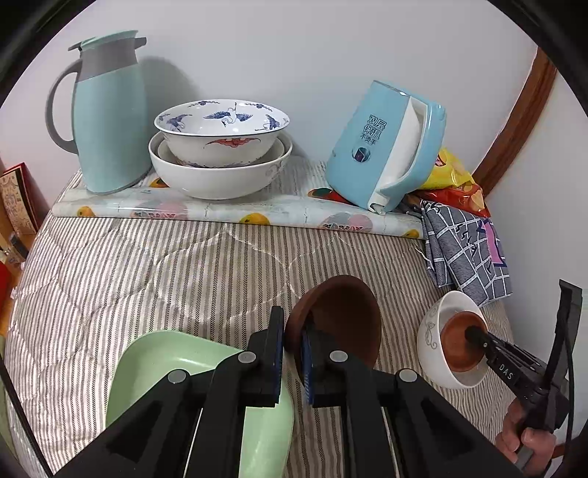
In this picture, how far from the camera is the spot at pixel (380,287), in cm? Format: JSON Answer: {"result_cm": 27.4}
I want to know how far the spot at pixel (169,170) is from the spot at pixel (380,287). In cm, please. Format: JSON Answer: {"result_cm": 28.8}
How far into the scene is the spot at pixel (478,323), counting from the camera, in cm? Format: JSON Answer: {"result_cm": 19.0}
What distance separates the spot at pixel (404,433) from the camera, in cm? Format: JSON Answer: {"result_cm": 4.4}
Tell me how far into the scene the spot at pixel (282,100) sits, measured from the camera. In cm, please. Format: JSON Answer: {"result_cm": 32.1}
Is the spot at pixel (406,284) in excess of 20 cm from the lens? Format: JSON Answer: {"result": true}
